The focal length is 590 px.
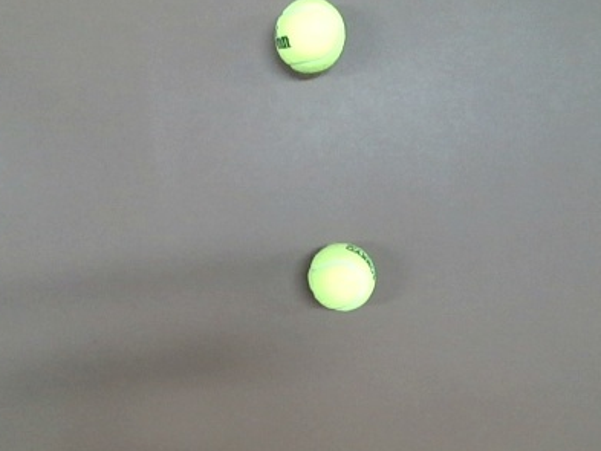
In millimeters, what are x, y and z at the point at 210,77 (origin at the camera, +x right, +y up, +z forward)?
(-93, 151, 612)

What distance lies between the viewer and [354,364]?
64.4 cm

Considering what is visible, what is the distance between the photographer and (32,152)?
615mm

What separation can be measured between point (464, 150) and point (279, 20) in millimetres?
228

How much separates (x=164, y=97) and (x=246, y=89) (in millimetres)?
86

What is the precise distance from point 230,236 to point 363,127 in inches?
7.03

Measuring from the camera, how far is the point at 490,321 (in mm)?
641

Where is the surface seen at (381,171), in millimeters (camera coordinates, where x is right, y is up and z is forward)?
(83, 55, 624)

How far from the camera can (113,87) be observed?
610 millimetres

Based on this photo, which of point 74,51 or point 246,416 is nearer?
point 74,51

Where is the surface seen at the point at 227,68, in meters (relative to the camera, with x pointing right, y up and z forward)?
(-0.075, 0.160, 0.611)

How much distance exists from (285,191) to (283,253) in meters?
0.07

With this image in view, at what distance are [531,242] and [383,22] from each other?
0.901 ft

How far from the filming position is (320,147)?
621 millimetres

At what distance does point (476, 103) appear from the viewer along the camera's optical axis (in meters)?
0.62

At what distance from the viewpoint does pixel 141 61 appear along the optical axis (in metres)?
0.61

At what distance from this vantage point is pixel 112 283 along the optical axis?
0.63m

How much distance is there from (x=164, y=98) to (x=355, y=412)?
0.40 m

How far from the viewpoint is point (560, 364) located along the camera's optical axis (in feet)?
2.12
